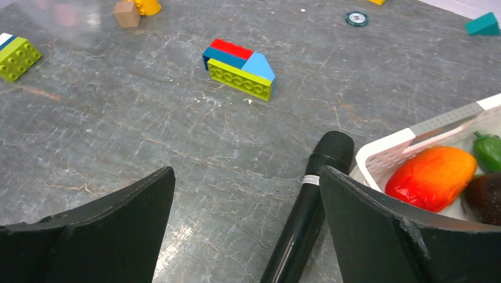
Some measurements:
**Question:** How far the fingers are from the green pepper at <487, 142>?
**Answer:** 0.298m

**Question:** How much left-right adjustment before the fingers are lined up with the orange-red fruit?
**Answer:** right by 0.176m

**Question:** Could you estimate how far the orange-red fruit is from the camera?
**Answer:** 0.242m

